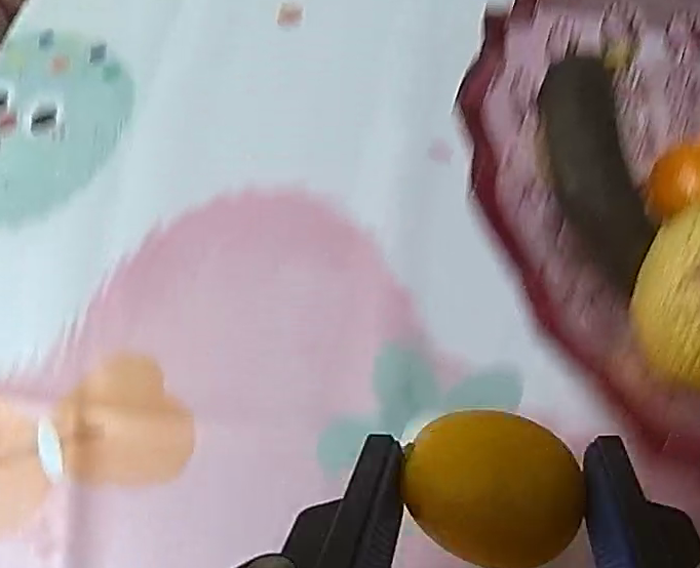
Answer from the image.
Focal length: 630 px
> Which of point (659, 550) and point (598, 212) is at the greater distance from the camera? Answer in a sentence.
It would be point (598, 212).
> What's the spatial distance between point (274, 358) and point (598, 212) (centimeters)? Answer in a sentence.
My estimate is 12.9 cm.
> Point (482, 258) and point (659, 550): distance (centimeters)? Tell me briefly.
Roughly 18.6 cm in a straight line.
